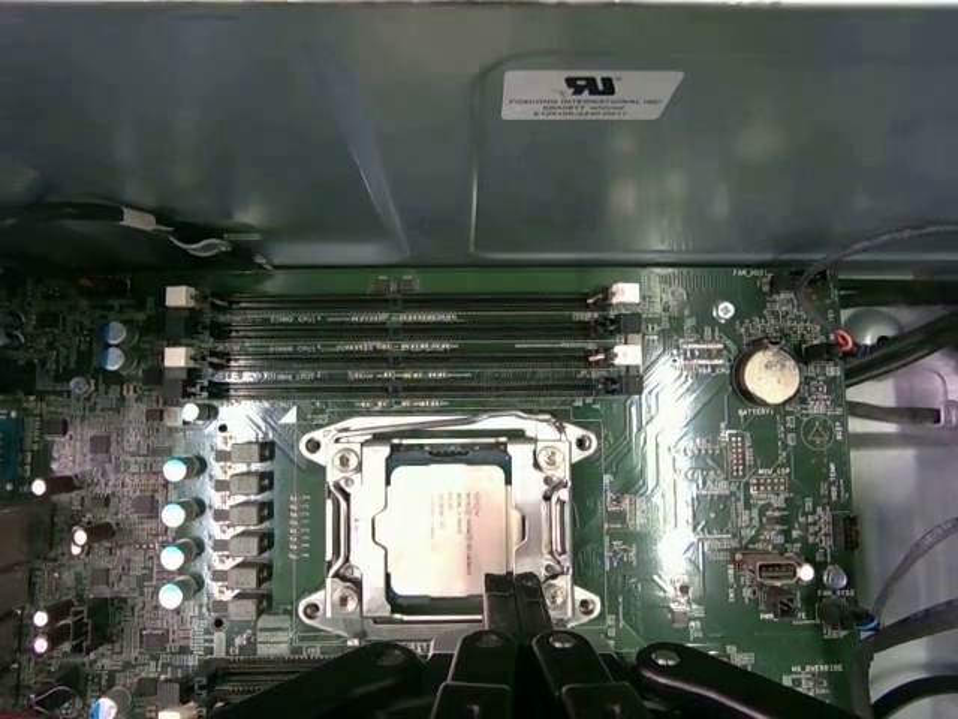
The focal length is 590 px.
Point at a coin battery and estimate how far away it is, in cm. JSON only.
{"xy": [767, 373], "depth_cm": 20.6}
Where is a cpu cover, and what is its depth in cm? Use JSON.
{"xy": [348, 523], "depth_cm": 19.9}
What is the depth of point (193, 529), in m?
0.20
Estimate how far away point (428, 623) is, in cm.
19.6
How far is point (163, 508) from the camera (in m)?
0.20
